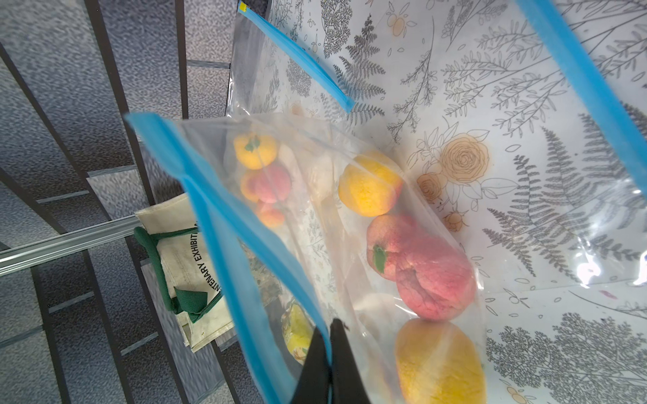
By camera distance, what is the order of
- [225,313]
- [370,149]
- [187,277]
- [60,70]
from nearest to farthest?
1. [370,149]
2. [60,70]
3. [187,277]
4. [225,313]

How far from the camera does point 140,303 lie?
1.908 feet

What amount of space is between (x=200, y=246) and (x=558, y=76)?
1.980ft

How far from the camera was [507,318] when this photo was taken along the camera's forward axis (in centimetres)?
21.3

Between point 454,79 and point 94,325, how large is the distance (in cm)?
82.0

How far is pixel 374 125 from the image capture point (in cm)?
26.3

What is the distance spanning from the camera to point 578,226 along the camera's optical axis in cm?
16.1

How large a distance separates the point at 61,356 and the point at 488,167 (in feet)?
2.751

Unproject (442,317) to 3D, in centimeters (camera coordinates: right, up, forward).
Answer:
(9.4, -8.6, 18.3)

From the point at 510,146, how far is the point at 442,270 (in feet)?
0.345

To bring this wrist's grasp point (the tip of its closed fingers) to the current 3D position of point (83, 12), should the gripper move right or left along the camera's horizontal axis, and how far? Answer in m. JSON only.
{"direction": "left", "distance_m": 0.302}

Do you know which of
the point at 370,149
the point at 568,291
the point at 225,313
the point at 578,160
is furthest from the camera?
the point at 225,313

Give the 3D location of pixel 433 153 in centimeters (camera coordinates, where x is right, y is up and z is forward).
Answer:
(10.5, 4.6, 22.2)

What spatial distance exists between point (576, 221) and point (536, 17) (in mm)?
134

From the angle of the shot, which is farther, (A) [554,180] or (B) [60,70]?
(B) [60,70]

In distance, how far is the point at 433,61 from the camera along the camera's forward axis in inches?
7.93

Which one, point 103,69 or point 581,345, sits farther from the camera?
point 103,69

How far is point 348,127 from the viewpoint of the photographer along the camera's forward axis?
0.963 feet

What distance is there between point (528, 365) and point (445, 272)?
128mm

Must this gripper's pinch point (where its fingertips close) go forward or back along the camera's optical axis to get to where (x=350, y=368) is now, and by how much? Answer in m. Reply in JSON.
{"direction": "back", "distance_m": 0.026}

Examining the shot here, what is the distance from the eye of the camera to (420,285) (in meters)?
0.190

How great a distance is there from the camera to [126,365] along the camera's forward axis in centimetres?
52.1

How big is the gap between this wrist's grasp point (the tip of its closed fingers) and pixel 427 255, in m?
0.135

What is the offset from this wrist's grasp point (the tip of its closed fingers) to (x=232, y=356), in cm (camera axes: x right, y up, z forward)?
(-25.7, -33.6, 51.8)

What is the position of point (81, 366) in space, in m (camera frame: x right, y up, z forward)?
(-0.535, -0.330, 0.492)

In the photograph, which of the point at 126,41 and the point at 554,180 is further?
the point at 126,41

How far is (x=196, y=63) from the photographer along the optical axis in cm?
39.8
